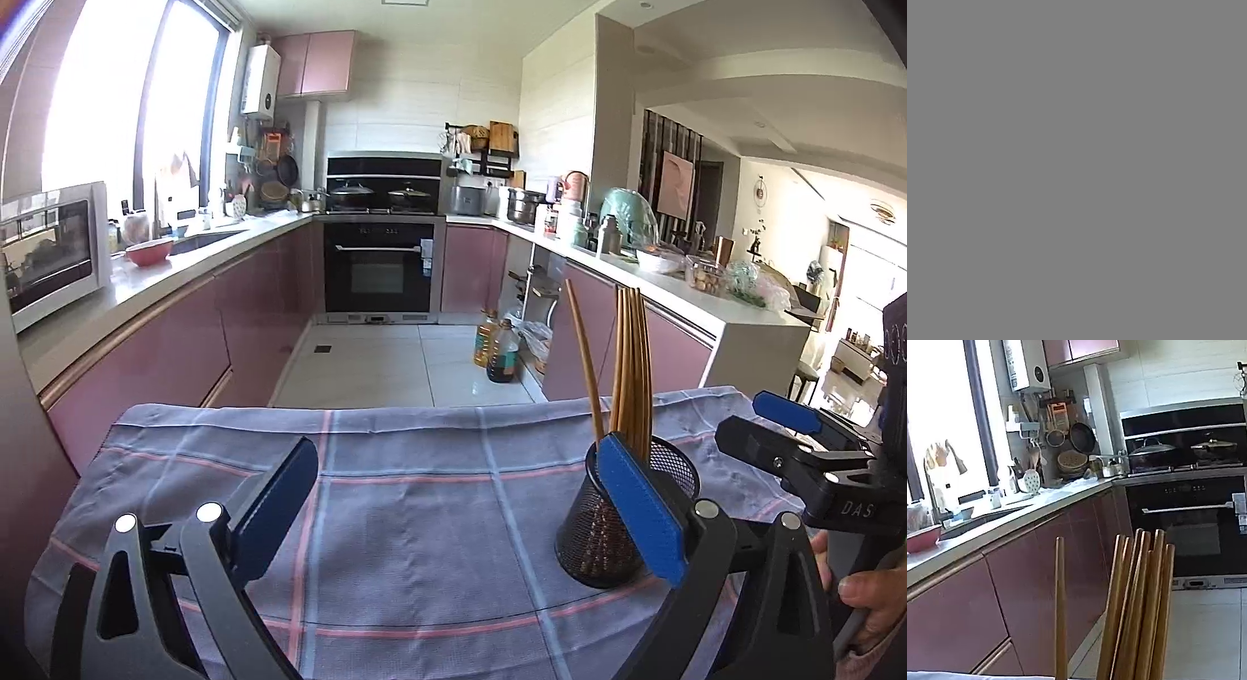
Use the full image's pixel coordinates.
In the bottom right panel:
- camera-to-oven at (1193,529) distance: 2.3 m
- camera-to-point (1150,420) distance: 2.8 m
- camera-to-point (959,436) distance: 2.3 m
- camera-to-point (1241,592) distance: 2.2 m
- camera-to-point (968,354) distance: 2.4 m
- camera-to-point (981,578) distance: 1.2 m
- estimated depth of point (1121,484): 2.5 m
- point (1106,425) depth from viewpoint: 2.9 m
